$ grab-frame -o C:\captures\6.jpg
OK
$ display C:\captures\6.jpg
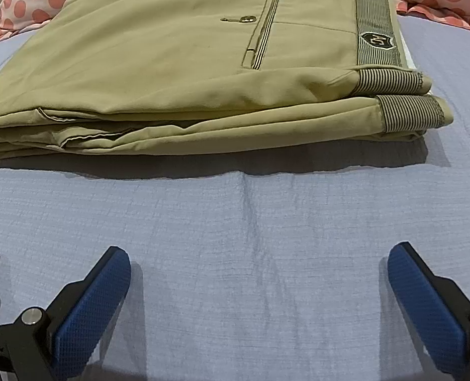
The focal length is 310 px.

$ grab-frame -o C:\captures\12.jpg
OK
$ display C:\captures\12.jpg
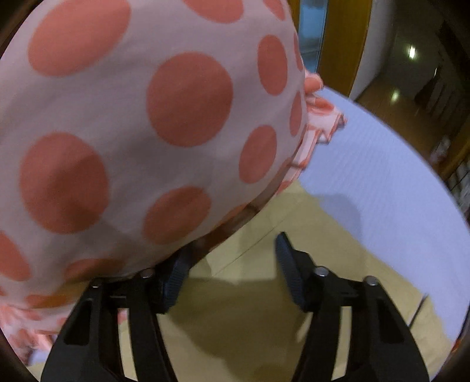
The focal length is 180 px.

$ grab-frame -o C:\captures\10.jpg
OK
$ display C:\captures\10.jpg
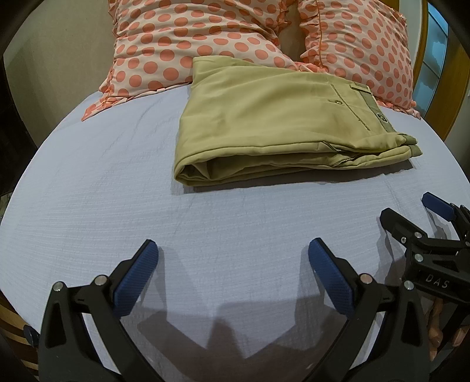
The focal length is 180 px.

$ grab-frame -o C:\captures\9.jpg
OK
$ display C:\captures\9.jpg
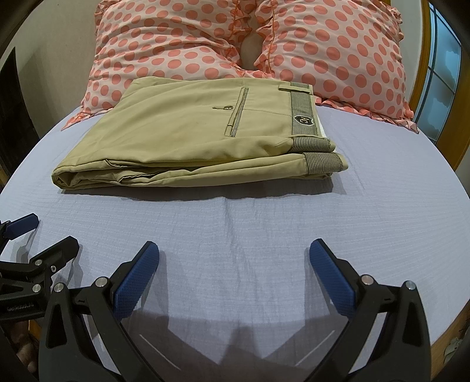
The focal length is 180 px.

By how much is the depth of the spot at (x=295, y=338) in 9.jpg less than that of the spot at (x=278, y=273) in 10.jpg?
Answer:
3.0 centimeters
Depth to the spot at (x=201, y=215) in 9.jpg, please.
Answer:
approx. 13.1 centimeters
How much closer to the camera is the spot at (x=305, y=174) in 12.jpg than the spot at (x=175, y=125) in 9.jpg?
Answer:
3.0 centimeters
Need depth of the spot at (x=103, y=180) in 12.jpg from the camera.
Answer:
approx. 4.1 centimeters
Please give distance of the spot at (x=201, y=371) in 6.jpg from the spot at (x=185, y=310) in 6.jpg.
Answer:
approx. 2.4 centimeters
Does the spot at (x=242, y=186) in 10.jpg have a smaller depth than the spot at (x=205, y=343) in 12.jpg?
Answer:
no
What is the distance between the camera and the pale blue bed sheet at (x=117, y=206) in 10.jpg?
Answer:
approx. 13.1 centimeters
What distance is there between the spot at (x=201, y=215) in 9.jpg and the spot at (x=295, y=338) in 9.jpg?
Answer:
approx. 10.6 centimeters
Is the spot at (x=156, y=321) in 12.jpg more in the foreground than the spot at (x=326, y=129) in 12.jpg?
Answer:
yes
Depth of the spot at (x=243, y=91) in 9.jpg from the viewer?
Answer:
approx. 23.1 centimeters
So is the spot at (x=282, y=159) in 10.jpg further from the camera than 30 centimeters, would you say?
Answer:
no
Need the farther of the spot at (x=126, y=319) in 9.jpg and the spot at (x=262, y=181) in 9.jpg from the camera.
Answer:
the spot at (x=262, y=181) in 9.jpg
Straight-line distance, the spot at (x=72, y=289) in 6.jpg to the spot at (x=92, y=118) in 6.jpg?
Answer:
approx. 8.6 centimeters
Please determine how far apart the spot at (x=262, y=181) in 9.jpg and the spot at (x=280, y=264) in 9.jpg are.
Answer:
approx. 7.3 centimeters
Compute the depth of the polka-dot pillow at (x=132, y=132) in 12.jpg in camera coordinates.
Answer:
approx. 4.1 centimeters
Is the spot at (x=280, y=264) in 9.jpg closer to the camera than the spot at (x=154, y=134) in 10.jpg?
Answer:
yes
